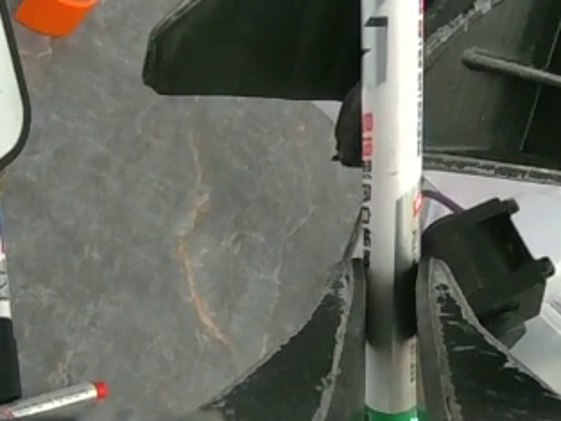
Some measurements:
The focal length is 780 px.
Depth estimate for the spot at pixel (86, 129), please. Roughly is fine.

around 53cm

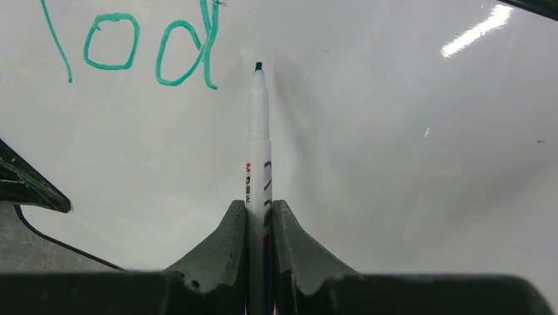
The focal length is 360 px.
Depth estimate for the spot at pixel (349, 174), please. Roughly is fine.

around 19cm

